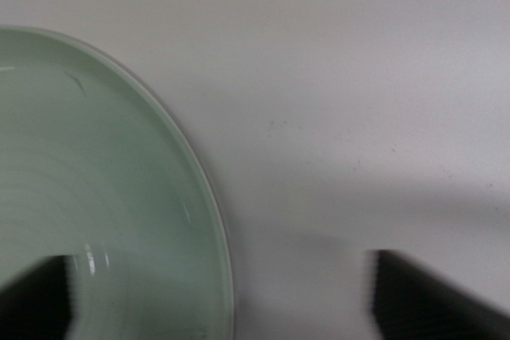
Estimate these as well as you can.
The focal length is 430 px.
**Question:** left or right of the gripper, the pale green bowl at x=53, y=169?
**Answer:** left

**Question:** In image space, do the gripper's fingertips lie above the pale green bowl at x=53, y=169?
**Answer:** no

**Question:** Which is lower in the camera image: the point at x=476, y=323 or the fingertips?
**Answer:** the point at x=476, y=323

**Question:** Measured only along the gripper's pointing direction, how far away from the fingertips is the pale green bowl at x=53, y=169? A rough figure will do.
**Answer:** 5 cm

